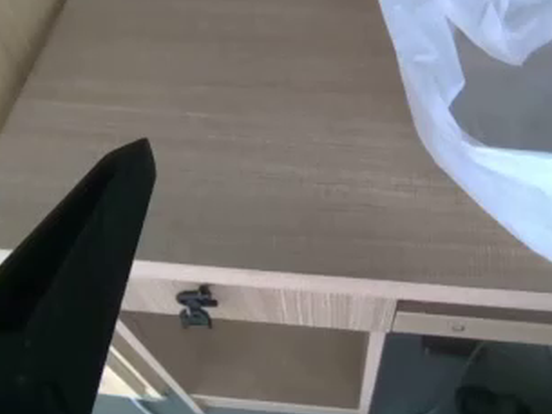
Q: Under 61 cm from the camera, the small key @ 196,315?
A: Yes
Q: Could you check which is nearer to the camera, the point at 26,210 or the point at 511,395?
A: point at 26,210
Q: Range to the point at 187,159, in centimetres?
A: 45.4
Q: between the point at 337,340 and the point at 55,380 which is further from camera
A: point at 337,340
